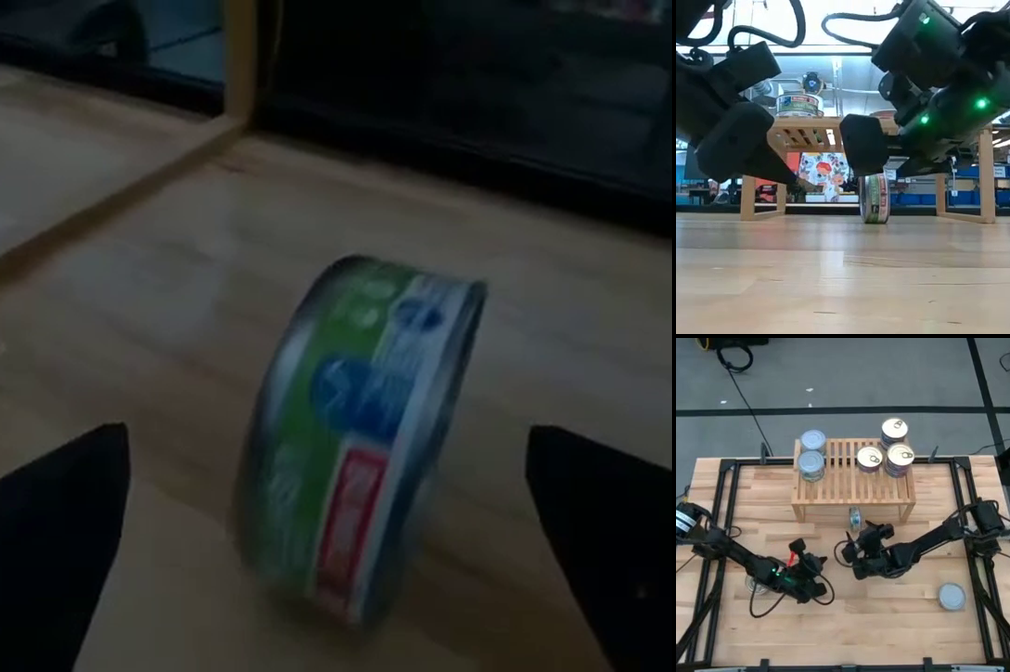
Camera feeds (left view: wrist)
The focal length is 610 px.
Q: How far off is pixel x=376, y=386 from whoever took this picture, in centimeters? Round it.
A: 12 cm
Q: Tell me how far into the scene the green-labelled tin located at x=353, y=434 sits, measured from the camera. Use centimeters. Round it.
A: 12 cm
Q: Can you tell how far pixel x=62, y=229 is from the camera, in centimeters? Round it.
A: 29 cm
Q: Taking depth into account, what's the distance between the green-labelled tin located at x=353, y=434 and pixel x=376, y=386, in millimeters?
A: 10 mm
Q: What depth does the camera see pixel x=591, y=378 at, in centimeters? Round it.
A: 25 cm
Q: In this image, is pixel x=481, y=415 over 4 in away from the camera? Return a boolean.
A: true
